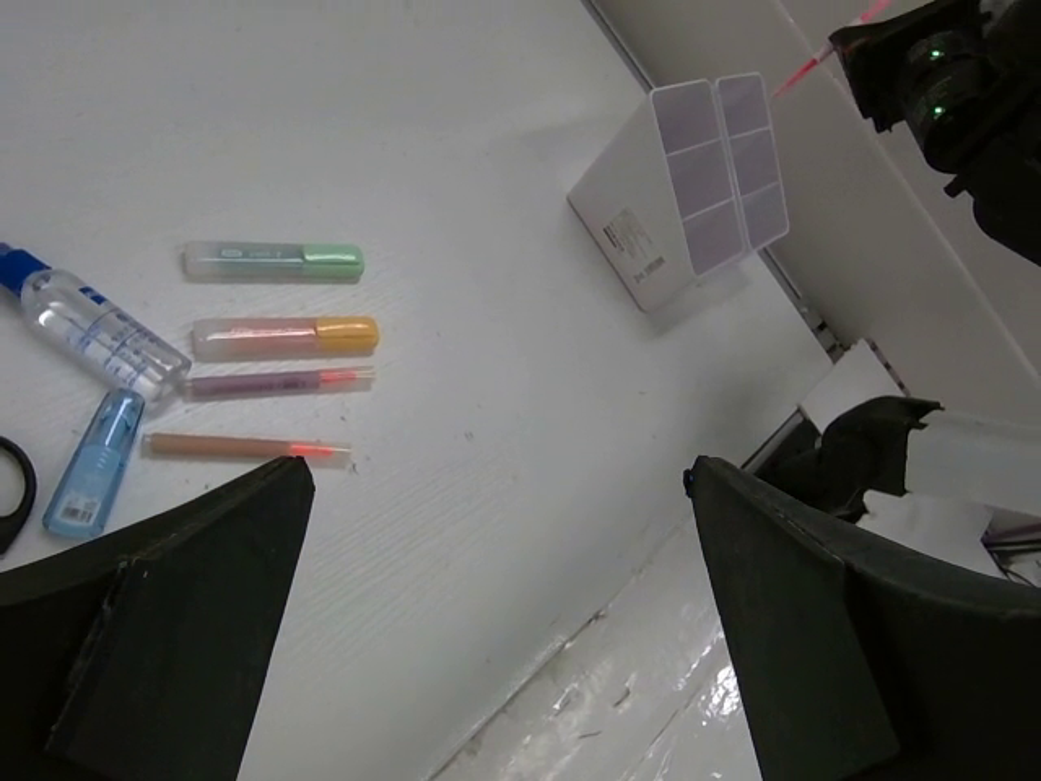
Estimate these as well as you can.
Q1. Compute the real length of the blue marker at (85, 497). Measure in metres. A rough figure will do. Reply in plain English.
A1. In the real world, the longest dimension of the blue marker at (85, 497) is about 0.08 metres.

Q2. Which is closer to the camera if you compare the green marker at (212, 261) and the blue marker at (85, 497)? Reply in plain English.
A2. Comparing how far the green marker at (212, 261) and the blue marker at (85, 497) are from the camera, the nearer is the blue marker.

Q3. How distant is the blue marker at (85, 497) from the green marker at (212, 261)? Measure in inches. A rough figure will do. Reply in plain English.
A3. The actual distance between the green marker at (212, 261) and the blue marker at (85, 497) is close to 6 inches.

